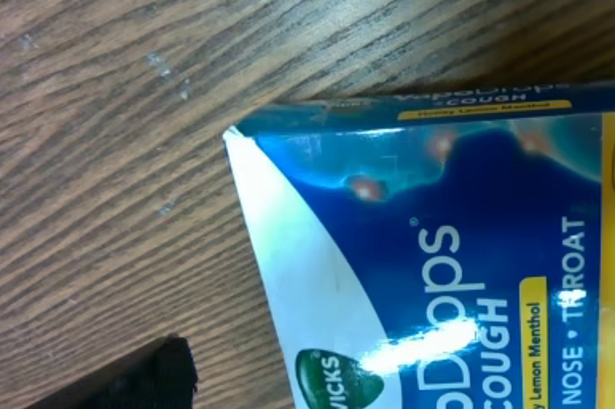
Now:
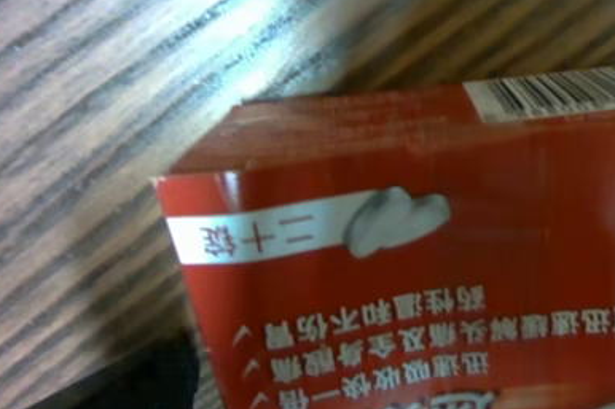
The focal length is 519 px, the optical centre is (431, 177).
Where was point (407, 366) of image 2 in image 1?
out of view
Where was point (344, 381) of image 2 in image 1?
out of view
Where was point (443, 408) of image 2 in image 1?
out of view
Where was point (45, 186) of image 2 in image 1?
out of view
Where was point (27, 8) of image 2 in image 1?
out of view
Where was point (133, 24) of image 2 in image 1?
out of view
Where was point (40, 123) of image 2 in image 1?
out of view
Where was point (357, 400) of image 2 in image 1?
out of view
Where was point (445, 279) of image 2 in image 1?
out of view
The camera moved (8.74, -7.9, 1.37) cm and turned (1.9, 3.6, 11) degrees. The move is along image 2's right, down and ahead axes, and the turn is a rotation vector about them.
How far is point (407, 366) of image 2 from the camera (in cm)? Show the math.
In image 1: out of view, so can't triangulate
Depth by eye ~ 6.6 cm
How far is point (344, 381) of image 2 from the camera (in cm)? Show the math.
In image 1: out of view, so can't triangulate
Depth by eye ~ 6.5 cm
